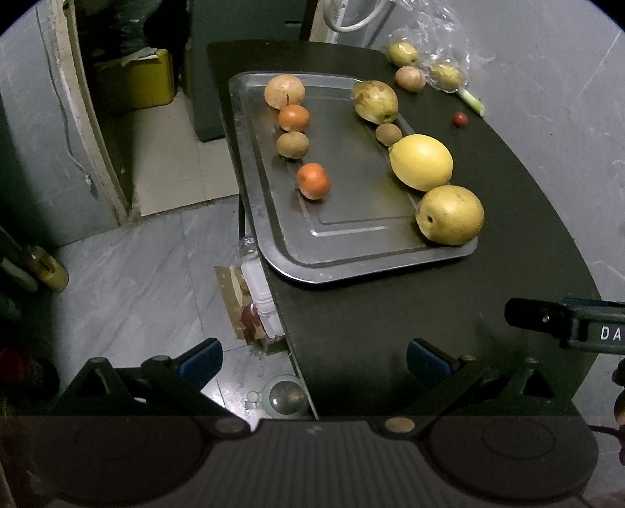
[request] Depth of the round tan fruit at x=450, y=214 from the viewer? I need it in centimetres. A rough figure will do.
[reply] 21 centimetres
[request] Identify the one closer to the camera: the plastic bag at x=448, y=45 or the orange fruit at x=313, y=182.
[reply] The orange fruit
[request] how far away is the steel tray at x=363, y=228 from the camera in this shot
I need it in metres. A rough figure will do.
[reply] 0.24 metres
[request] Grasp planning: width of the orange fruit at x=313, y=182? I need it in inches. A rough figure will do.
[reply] 1 inch
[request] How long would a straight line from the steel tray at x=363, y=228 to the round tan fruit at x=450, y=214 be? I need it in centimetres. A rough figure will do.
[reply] 7 centimetres
